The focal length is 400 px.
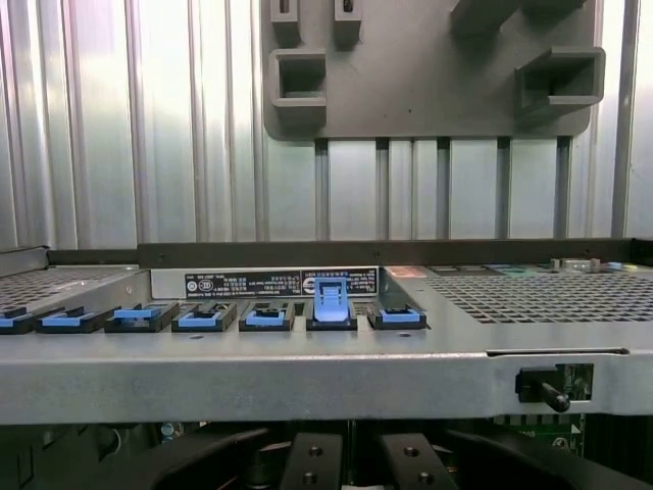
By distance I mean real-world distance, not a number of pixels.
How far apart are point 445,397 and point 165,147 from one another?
0.758 feet

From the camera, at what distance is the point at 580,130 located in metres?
0.256

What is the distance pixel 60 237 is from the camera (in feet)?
0.858

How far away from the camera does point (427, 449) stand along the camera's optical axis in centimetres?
8.8

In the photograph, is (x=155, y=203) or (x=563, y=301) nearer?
(x=563, y=301)

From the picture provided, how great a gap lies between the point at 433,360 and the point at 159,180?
22.2cm

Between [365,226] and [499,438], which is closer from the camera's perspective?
[499,438]

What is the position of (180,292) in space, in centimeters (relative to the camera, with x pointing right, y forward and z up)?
(-9.1, 25.2, -2.7)

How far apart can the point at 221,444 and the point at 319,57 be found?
0.630 ft

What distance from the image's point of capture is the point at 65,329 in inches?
4.66

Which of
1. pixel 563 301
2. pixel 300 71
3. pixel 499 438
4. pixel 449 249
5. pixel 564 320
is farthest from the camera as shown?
pixel 449 249

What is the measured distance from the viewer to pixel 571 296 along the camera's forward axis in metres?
0.162

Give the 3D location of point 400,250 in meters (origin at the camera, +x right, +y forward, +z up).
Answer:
(0.046, 0.250, -0.001)

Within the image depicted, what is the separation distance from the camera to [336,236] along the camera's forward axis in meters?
0.263

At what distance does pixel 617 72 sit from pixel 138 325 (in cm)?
31.5

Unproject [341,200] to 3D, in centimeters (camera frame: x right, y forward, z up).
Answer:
(1.0, 26.2, 3.2)

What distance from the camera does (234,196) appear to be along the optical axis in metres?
0.261

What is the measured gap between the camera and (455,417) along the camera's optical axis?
0.100 meters

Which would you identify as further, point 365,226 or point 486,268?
point 365,226

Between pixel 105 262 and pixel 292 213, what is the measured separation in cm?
12.6

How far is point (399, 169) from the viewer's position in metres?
0.262

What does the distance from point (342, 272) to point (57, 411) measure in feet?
0.564

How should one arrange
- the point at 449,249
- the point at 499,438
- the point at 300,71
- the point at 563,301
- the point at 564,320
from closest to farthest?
1. the point at 499,438
2. the point at 564,320
3. the point at 563,301
4. the point at 300,71
5. the point at 449,249
